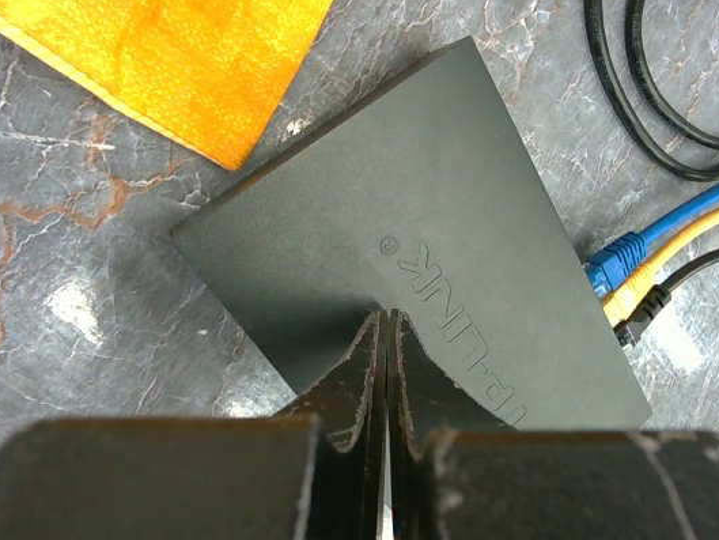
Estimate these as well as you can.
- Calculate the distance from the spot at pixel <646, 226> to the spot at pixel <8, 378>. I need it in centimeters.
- 23.1 centimeters
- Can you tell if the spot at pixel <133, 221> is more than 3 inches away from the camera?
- Yes
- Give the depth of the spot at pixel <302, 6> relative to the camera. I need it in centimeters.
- 15.3 centimeters
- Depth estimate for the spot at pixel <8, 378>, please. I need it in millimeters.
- 147 millimeters
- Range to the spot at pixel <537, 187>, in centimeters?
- 16.5 centimeters
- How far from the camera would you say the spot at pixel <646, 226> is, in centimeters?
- 21.8 centimeters
